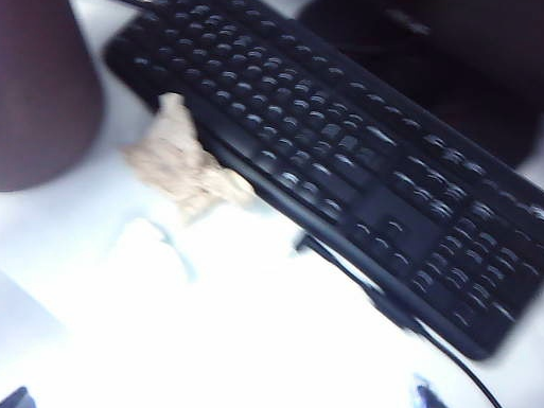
Prompt: Is the keyboard seen at (346, 155) farther from the camera than the trash can seen at (7, 70)? Format: JSON
Response: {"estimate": true}

Prompt: Can you estimate how far the trash can seen at (7, 70) is from the tan ball seen at (178, 159), in centimeters? Format: JSON
Response: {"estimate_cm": 16.7}

Prompt: Say the depth of the tan ball seen at (178, 159). (in centimeters) Format: JSON
Response: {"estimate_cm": 44.5}

Prompt: Camera distance of the point at (76, 260), in centimeters? Format: JSON
Response: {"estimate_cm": 41.6}

Prompt: What's the length of the vector from the keyboard seen at (346, 155) to the small white ball seen at (150, 248), in centimeters? Format: JSON
Response: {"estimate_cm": 19.2}

Prompt: So how far is the point at (469, 340) from the point at (371, 296), in centimeters? Format: JSON
Response: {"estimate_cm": 8.1}

Prompt: Work out how far the small white ball seen at (150, 248) is from the camera's viewpoint. (in centimeters) Format: JSON
Response: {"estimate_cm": 42.0}

